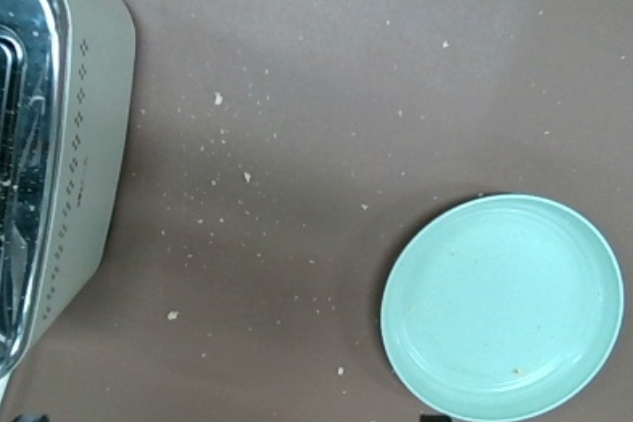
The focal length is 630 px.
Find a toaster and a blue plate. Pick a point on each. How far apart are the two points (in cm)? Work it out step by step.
Toaster: pixel (4, 47), depth ≈ 30.4 cm
Blue plate: pixel (504, 297), depth ≈ 52.1 cm
Difference across the image ≈ 36.2 cm
Depth difference = 52.1 - 30.4 = 21.7 cm
Total distance = √(difference across the image² + depth difference²) = √(36.2² + 21.7²) = 42.2 cm
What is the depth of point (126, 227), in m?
0.512
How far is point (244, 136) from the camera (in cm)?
49.7
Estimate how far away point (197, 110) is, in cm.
49.2
